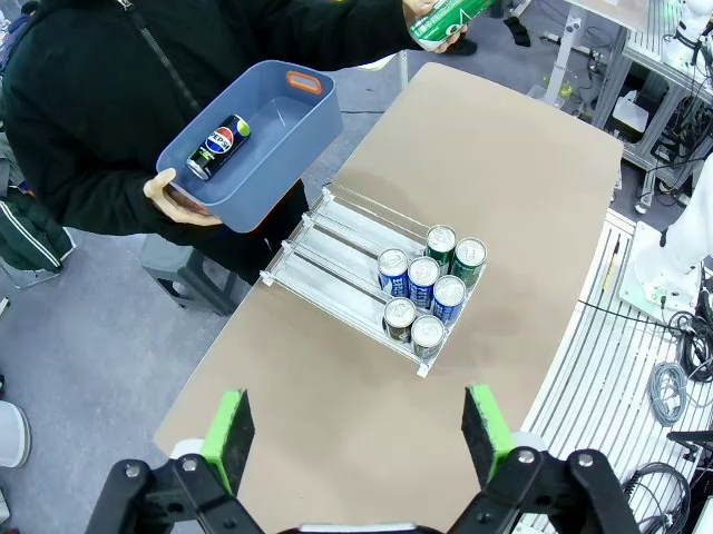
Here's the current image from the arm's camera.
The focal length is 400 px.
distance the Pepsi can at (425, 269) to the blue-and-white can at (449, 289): 2.0 inches
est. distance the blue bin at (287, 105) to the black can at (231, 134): 5.2 inches
